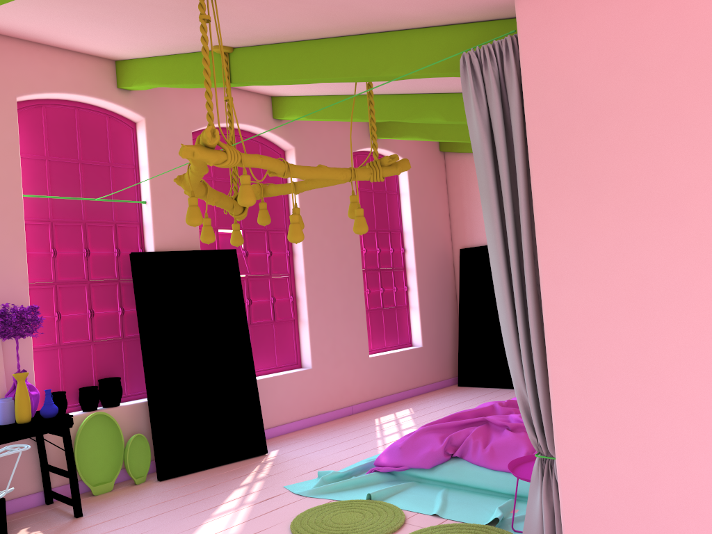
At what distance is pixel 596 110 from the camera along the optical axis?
8.57 feet

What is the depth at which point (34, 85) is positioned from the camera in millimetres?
5595

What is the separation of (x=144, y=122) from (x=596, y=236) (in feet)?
16.9

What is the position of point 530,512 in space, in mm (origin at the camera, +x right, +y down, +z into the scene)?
(887, 1207, 3127)

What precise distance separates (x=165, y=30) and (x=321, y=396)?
15.8 ft

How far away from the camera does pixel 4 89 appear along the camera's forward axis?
17.7ft

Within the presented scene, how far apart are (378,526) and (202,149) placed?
2707 millimetres

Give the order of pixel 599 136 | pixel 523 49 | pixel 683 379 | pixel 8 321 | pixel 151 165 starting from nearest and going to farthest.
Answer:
pixel 683 379 < pixel 599 136 < pixel 523 49 < pixel 8 321 < pixel 151 165

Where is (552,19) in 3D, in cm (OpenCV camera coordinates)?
(87, -113, 273)

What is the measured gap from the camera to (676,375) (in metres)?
2.43

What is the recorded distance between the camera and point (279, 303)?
7.76 m

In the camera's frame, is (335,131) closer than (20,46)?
No

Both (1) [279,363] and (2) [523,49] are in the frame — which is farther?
(1) [279,363]

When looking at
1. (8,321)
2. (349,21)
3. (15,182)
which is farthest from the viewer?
(15,182)

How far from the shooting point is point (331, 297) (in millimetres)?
8136

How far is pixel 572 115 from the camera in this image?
2.68 metres

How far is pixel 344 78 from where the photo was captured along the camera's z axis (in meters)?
4.06

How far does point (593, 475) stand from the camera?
2670 millimetres

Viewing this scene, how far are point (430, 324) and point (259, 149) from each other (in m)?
3.88

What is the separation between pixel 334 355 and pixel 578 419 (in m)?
5.55

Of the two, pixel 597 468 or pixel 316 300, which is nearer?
pixel 597 468

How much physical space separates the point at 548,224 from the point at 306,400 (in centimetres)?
543

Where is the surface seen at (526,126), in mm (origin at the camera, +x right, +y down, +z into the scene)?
(784, -679, 2832)
